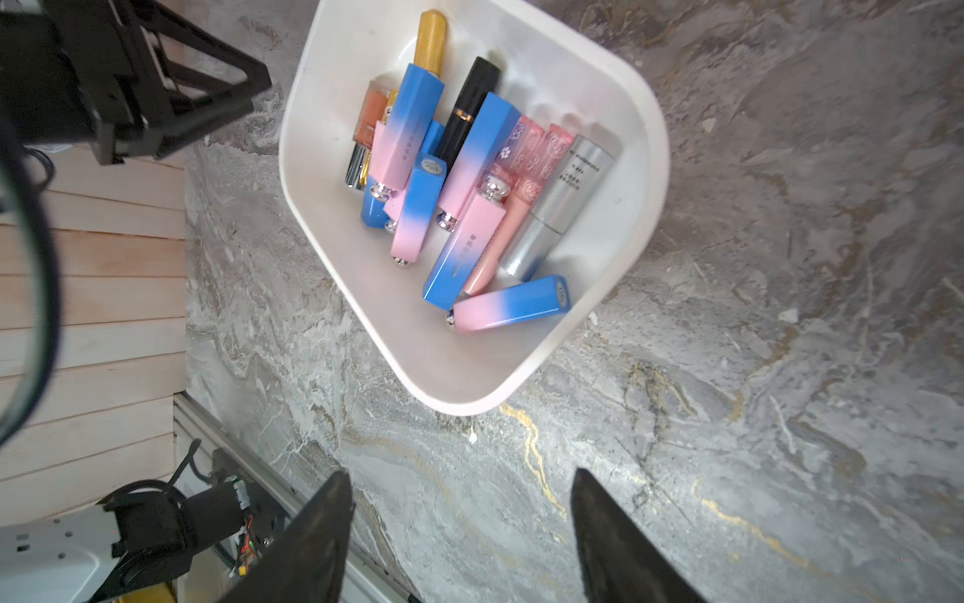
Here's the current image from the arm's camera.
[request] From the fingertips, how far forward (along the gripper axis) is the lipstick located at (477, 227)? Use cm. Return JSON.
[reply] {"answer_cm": 13.2}
